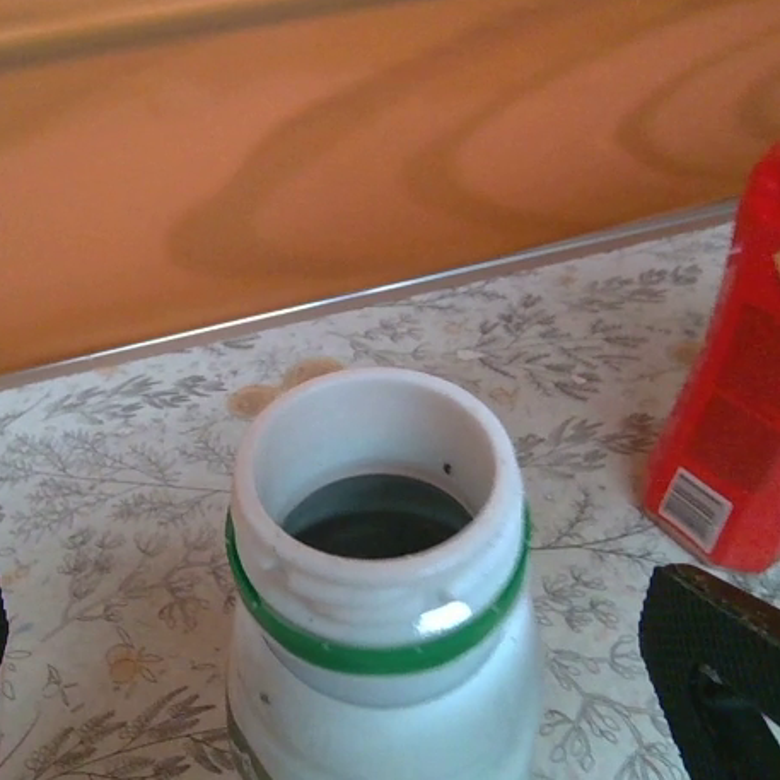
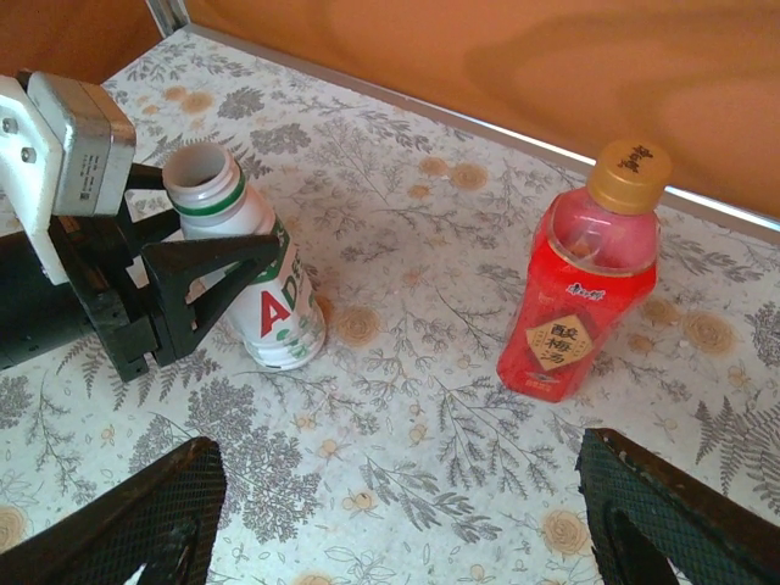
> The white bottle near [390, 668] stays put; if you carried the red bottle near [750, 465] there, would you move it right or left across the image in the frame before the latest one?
Left
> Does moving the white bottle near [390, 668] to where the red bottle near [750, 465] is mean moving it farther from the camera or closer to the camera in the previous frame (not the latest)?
Farther
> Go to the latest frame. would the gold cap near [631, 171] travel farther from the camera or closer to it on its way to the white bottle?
Farther
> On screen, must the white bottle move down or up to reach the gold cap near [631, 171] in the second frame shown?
Up
